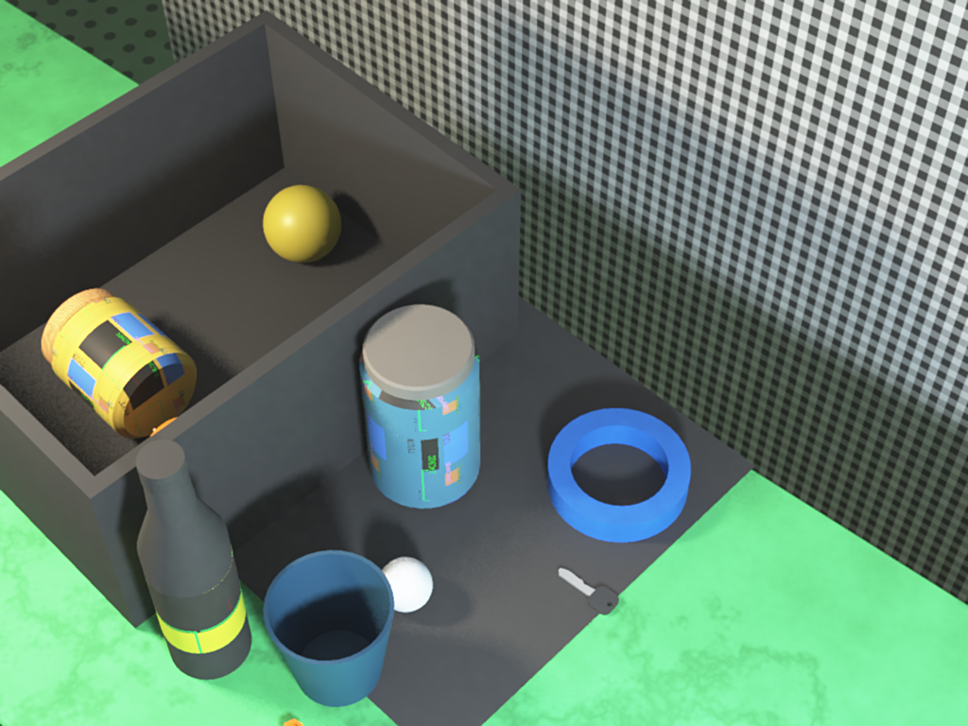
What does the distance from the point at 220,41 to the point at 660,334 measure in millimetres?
672

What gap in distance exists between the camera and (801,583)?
47.42 inches

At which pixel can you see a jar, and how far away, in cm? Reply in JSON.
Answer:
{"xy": [422, 406], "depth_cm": 114.2}

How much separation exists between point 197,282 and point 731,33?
52.3 centimetres

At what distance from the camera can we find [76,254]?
1.34 m

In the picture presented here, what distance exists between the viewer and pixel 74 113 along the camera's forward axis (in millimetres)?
1529

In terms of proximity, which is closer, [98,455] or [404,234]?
[98,455]

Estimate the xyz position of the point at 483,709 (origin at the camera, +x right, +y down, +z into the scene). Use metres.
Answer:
(0.000, 0.245, 1.140)

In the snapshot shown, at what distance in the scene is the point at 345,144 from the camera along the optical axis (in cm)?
136.4

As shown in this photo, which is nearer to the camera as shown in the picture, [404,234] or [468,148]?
[404,234]

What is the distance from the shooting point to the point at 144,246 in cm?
139.7

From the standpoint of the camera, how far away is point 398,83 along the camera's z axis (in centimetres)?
184.2

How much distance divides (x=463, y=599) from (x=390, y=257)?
34.7cm

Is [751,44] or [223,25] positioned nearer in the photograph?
[751,44]

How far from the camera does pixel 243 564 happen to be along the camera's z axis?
3.987ft

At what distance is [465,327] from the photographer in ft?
3.82

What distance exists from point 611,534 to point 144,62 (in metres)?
1.56

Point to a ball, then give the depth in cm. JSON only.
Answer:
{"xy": [408, 583], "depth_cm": 116.2}

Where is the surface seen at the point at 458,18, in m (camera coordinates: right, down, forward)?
(-0.027, -0.362, 1.694)
